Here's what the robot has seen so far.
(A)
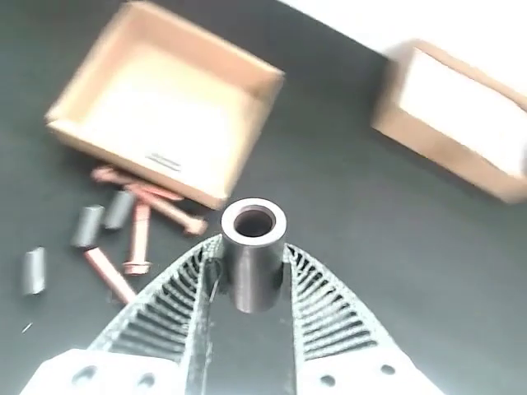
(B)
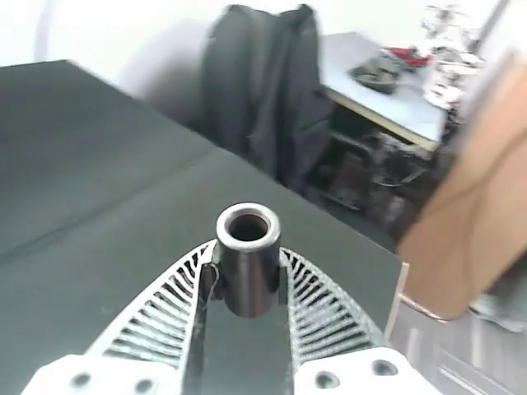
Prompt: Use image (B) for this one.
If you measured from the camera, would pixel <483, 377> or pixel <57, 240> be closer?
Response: pixel <57, 240>

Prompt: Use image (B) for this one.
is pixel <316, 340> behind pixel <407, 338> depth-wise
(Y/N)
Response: N.

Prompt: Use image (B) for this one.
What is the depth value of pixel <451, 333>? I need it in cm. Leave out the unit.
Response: 143.0

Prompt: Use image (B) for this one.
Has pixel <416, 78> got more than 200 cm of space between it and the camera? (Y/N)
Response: N.

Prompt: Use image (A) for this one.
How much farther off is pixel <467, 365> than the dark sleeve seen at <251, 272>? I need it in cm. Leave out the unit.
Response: 27.2

